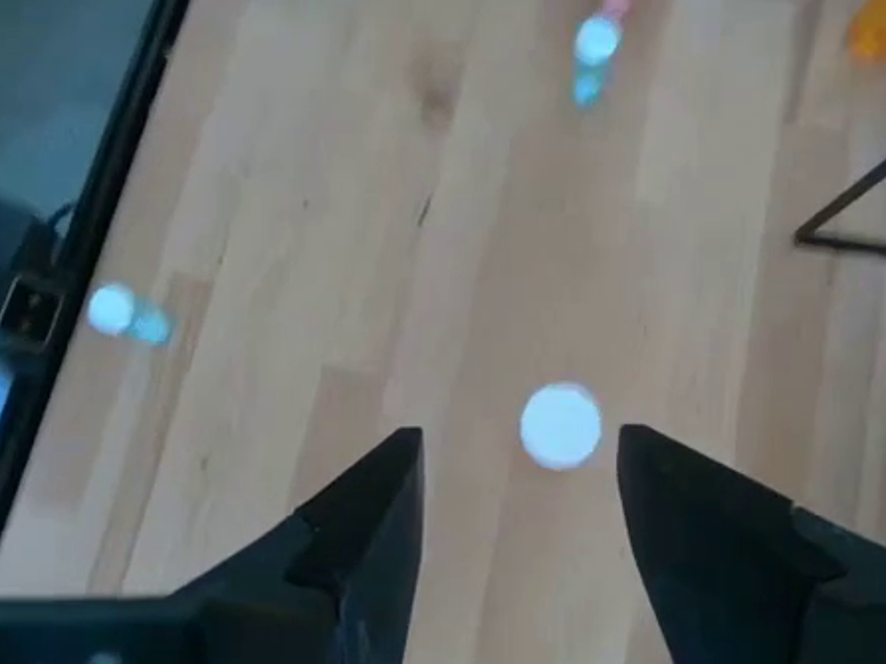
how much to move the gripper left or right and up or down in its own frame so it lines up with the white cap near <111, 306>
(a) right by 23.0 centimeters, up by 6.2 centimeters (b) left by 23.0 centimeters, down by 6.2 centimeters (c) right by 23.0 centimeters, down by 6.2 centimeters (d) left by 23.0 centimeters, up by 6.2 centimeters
b

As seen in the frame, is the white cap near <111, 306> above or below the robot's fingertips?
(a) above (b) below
a

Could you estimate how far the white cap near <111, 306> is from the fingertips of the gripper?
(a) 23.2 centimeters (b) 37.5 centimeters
b

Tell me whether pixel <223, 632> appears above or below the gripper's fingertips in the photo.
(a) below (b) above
a

